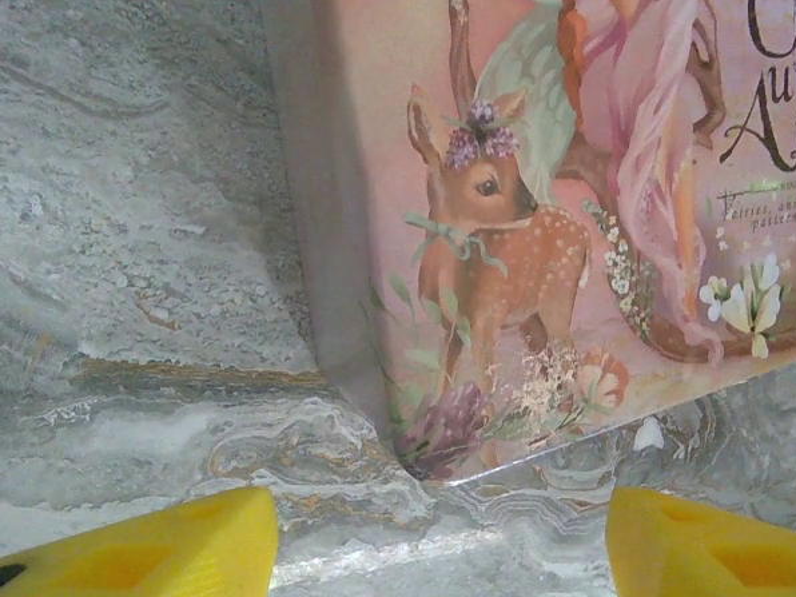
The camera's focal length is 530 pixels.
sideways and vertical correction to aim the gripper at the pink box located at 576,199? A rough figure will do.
Right: 33 mm, up: 43 mm.
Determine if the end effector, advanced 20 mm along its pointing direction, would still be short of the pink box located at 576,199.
Yes.
